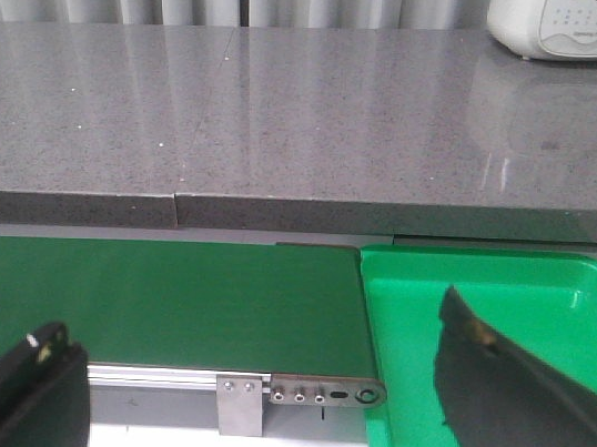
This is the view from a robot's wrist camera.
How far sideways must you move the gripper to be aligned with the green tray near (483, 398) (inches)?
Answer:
Measured sideways from the fingers, the position of the green tray near (483, 398) is 1.5 inches to the right.
